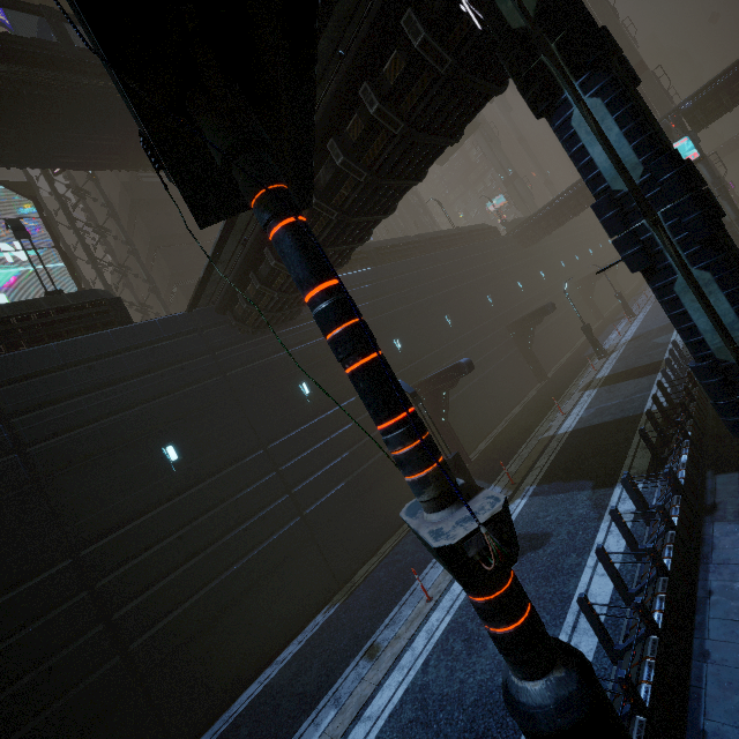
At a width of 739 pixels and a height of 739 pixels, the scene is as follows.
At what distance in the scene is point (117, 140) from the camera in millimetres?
18750

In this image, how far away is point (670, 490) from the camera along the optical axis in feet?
26.3

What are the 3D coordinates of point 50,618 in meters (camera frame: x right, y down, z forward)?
(-7.92, 6.17, 9.16)

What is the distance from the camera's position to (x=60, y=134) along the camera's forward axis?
56.1ft

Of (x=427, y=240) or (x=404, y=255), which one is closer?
(x=404, y=255)

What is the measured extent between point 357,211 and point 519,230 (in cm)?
2959

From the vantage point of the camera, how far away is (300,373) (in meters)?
16.2

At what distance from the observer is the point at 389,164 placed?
8.52 metres

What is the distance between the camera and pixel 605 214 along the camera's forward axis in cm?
584

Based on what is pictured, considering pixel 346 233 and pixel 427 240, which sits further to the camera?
pixel 427 240

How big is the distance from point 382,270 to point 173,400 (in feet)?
44.8

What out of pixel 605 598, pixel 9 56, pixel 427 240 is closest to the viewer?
pixel 605 598

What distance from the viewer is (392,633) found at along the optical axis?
32.2 feet

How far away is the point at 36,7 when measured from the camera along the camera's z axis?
52.0ft

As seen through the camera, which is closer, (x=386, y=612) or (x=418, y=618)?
(x=418, y=618)

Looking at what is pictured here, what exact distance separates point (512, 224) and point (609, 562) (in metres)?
40.0

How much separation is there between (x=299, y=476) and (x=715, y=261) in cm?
1303

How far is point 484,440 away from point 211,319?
15.8 meters

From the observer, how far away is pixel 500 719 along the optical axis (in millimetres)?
6195

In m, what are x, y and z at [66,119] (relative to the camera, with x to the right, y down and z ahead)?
(-13.65, -11.26, 16.64)

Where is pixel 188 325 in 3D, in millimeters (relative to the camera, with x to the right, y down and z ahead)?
(-6793, -1671, 13891)

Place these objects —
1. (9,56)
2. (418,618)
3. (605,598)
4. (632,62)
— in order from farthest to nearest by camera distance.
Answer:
(632,62), (9,56), (418,618), (605,598)

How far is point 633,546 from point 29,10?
28427 millimetres
